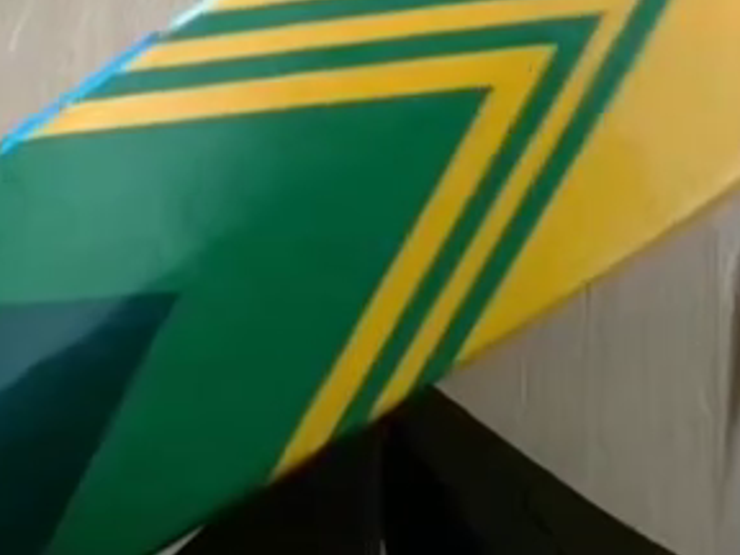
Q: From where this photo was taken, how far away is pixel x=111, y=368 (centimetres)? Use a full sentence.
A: Pixel x=111, y=368 appears at a camera distance of 6.4 centimetres.
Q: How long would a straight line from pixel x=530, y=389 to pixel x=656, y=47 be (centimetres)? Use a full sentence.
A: Pixel x=530, y=389 and pixel x=656, y=47 sit about 5.0 centimetres from each other.
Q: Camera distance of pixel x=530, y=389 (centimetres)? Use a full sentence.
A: In this image, the depth of pixel x=530, y=389 is roughly 10.2 centimetres.
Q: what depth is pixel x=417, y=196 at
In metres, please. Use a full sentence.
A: From the lens, pixel x=417, y=196 is about 0.064 metres away.
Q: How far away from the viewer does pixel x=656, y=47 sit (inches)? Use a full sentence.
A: Pixel x=656, y=47 sits 2.5 inches from the camera.
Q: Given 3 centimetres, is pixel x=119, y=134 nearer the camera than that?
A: no
